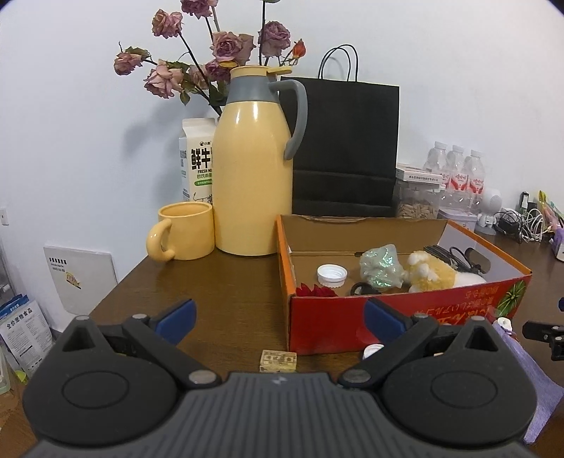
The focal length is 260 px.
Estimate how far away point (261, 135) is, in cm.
37.3
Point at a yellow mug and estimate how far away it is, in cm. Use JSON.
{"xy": [183, 233], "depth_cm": 39.5}
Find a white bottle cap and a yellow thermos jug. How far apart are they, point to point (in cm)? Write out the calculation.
White bottle cap: pixel (331, 276), depth: about 34.6 cm
Yellow thermos jug: pixel (253, 145), depth: about 37.4 cm
Offset in the image plane: about 21.7 cm
Depth offset = 37.4 - 34.6 = 2.8 cm
Distance = sqrt(offset in the image plane^2 + depth offset^2) = sqrt(21.7^2 + 2.8^2) = 21.9 cm
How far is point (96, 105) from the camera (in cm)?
58.6
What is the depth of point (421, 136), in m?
0.587
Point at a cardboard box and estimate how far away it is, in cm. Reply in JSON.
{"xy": [320, 325], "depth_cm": 21.4}
